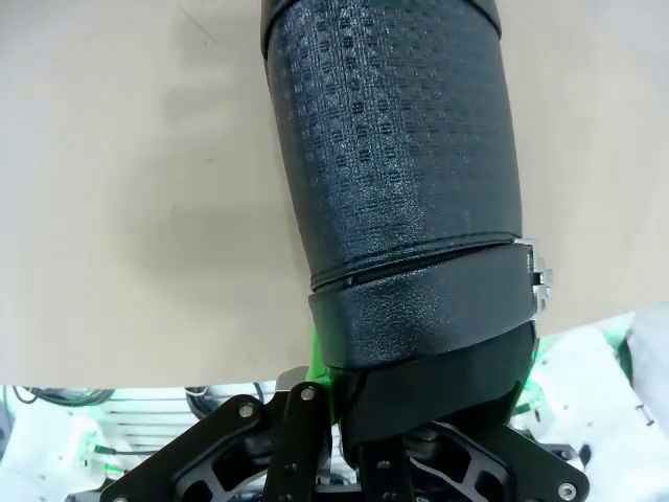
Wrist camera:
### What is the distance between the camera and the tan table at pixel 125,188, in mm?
About 173 mm from the camera.

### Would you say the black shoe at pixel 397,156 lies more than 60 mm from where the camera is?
yes

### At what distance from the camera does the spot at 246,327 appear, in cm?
22 cm, roughly.

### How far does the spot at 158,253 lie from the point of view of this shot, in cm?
19 cm or so.

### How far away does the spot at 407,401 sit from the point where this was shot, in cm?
Its depth is about 8 cm.

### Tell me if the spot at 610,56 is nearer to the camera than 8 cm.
no

